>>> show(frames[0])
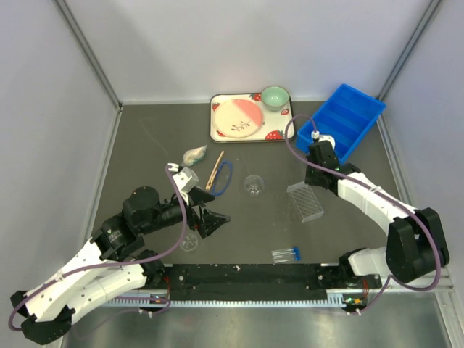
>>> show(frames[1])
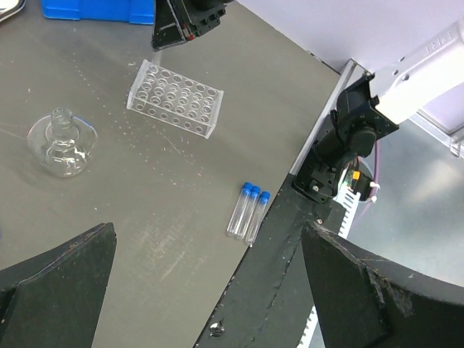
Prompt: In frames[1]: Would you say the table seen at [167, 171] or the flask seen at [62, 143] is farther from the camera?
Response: the table

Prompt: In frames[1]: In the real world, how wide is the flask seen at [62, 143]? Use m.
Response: 0.073 metres

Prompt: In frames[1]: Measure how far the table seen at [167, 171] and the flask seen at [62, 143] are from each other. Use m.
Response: 0.149 metres

